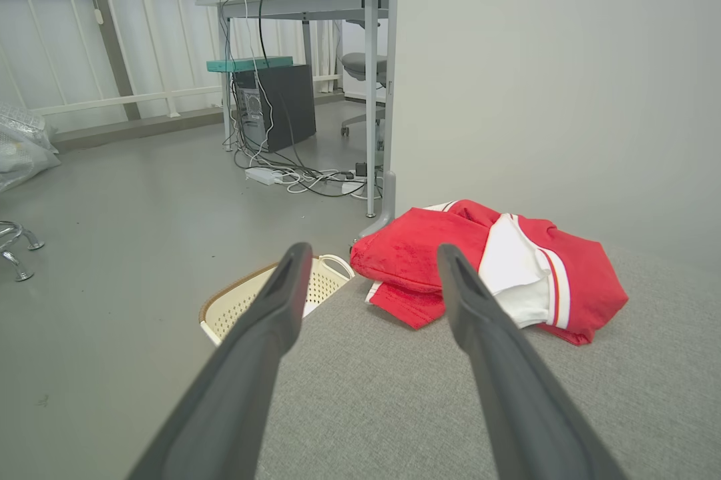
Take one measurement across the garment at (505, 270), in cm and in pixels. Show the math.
Real span ~ 25.1 cm
Opposite edges: (351, 255), (618, 282)
Apparent span = sqrt((618 - 351)**2 + (282 - 255)**2) = 268 px
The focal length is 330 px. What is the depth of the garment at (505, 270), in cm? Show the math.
Depth = focal length * real span / apparent span = 330 * 25.1 / 268 = 30.9 cm
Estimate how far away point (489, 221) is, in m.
0.350
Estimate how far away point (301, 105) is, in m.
2.001
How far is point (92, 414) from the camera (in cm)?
60.4
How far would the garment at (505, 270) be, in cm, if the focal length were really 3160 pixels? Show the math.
Depth = focal length * real span / apparent span = 3160 * 25.1 / 268 = 296.0 cm
